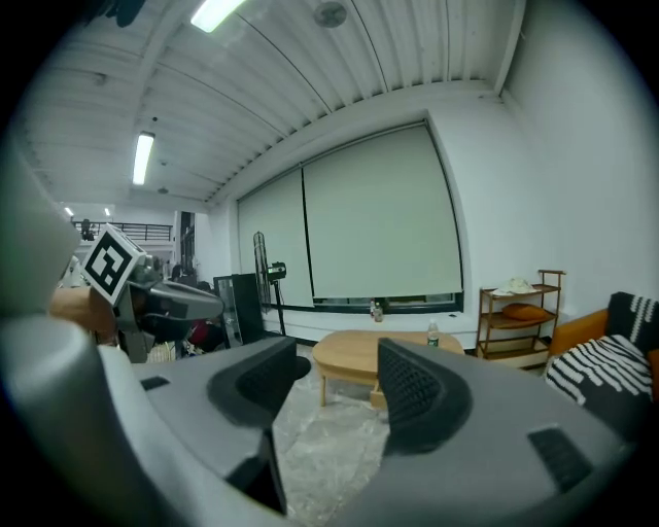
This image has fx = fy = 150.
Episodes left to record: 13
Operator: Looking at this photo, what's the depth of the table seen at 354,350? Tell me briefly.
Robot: Depth: 3.3 ft.
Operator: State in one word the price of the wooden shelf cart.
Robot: Unknown
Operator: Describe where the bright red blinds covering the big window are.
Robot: The blinds covering the big window are pale green-grey, not red, and they hang on the far wall.
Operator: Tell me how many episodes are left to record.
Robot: There are 13 episodes left to record.
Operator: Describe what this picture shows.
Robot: A fisheye view past dark gripper jaws shows a white-walled room with a wooden table, a large window with lowered blinds, a small shelf cart and an orange seat with patterned textiles.
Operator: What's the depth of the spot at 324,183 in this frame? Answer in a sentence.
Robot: It's roughly 6.3 ft from the lens.
